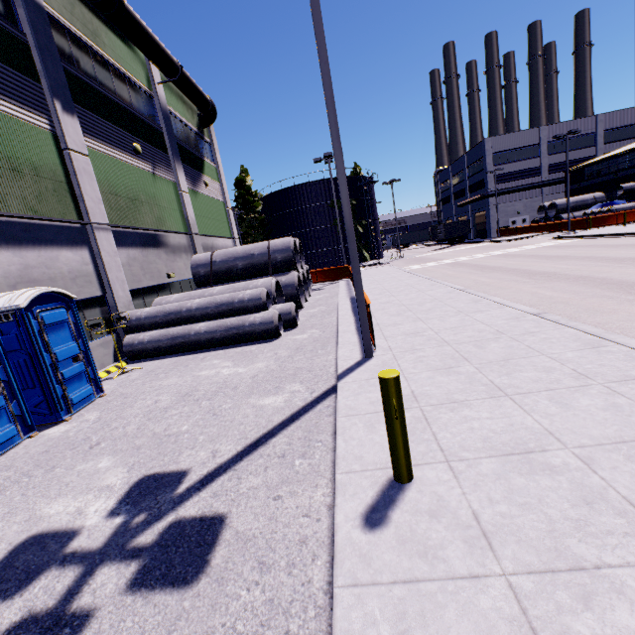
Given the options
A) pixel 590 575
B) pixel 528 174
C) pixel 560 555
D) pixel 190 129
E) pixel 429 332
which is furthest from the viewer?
pixel 528 174

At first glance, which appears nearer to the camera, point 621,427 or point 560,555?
point 560,555

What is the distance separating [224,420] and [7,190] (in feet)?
30.4

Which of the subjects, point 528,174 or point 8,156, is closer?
point 8,156

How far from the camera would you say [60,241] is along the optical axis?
33.5 feet

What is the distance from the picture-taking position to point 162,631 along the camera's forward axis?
2.47m

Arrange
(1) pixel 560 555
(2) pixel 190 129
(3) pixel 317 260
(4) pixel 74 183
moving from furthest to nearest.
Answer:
(3) pixel 317 260, (2) pixel 190 129, (4) pixel 74 183, (1) pixel 560 555

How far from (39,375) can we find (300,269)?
1267cm

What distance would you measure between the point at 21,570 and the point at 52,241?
979 cm

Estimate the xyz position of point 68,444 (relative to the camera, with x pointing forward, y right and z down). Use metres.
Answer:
(5.96, -4.66, 2.37)

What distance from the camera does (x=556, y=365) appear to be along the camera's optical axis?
5.23 meters

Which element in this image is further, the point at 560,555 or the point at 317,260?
the point at 317,260

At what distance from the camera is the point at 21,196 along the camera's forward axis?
30.1 feet

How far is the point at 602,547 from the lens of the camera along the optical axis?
236cm

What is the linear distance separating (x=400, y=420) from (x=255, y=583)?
1899mm

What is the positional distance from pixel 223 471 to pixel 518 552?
3380 millimetres

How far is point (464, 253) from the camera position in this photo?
33.3 meters

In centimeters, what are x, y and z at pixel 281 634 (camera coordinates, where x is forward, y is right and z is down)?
(231, -26, 230)

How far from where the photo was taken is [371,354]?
7125 millimetres

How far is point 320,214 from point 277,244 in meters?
29.6

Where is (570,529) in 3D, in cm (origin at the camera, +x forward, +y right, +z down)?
(253, 201, 169)

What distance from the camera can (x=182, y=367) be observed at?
9.67 meters

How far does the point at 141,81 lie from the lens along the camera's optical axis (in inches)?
653
